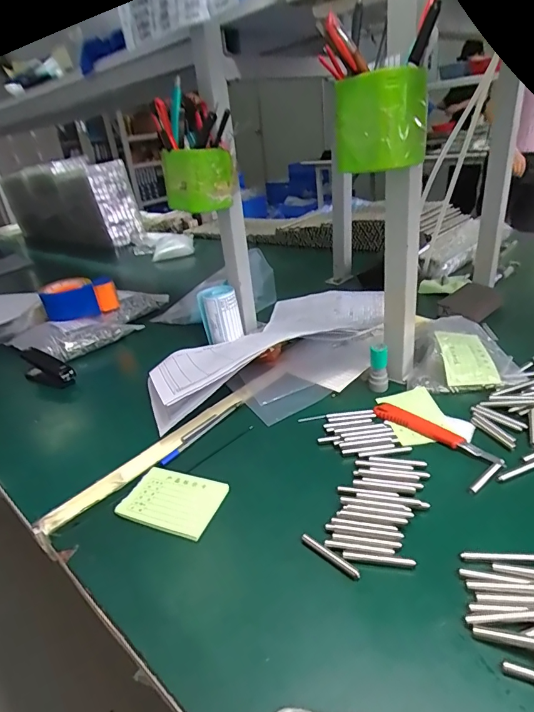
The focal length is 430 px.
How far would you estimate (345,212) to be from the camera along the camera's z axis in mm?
952

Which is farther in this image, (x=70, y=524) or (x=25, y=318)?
(x=25, y=318)

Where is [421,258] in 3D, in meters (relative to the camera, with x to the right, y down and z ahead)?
(0.340, -0.215, 0.950)

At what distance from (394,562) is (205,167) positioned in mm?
537

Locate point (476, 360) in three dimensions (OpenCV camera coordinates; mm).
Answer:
(282, 6, 580)

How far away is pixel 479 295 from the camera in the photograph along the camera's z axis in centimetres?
79.1

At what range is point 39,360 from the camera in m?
0.756

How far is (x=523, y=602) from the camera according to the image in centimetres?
31.7

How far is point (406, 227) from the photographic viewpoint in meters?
0.499

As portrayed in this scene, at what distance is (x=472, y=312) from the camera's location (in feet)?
2.512

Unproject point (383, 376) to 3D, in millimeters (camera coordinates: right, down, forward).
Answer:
(156, 27, 580)

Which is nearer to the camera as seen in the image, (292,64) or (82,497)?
(82,497)

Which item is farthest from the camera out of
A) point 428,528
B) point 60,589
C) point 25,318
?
point 60,589

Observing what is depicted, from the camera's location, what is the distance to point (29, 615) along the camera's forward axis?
1.979 metres

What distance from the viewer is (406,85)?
39.1 cm

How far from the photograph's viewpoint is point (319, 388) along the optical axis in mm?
594

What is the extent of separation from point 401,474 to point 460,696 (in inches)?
7.58

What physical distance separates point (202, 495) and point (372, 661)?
21.6cm

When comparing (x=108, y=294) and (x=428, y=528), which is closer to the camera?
(x=428, y=528)

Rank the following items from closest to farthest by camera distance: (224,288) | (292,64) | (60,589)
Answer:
1. (224,288)
2. (292,64)
3. (60,589)

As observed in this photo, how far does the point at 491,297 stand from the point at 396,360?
12.83 inches

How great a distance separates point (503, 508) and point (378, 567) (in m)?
0.135

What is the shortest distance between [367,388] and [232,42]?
54.1 centimetres
